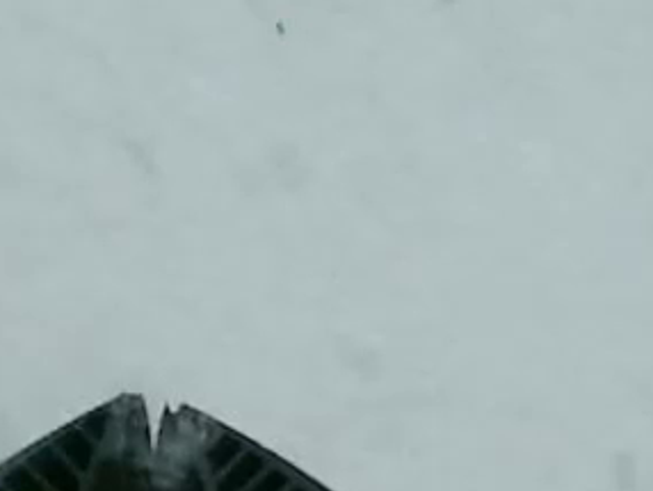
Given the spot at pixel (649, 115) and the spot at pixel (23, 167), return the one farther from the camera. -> the spot at pixel (649, 115)
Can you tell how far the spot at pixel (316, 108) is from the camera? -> 9.4 inches
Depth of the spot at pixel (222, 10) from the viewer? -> 9.4 inches
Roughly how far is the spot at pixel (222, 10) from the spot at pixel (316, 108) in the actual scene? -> 1.2 inches
